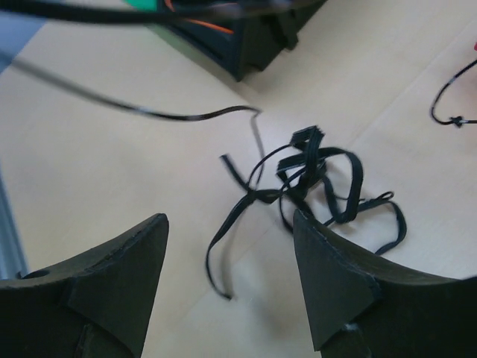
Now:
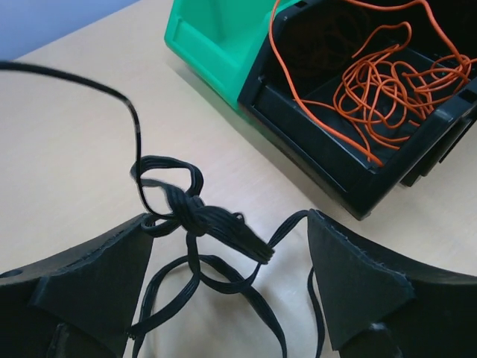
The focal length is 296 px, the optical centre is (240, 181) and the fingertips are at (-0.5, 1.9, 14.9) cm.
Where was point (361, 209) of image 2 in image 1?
[233, 71]
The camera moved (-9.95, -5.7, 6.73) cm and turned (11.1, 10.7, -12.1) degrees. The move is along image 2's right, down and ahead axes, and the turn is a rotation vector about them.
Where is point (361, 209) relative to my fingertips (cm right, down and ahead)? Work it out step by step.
Same point in image 1: (233, 71)
Lens distortion: small
Corrected for the turn = (233, 71) rotated by (-11.1, -10.7, 12.1) degrees = (196, 126)
Parallax in x = 196 − 361 = -165 px
Pixels from centre = 196 − 240 = -44 px
Depth = (focal length × move right − pixels from centre × move ahead) ÷ parallax = (296 × (-9.95) − (-44) × 6.73) ÷ (-165) = (-2945.2 − (-296.12)) ÷ (-165) = -2649.08 ÷ (-165) = 16.1 cm
Right of the camera = (x − centre x) × depth ÷ focal length = (361 − 240) × 16.1 ÷ 296 = 6.6 cm
Down from the camera = (y − centre y) × depth ÷ focal length = (209 − 181) × 16.1 ÷ 296 = 1.5 cm
Offset = (right, down, depth) − fingertips = (6.6, 1.5, 16.1) − (-0.5, 1.9, 14.9) = (7.1, -0.4, 1.2) cm
If I closed now, would that point be between the fingertips? no
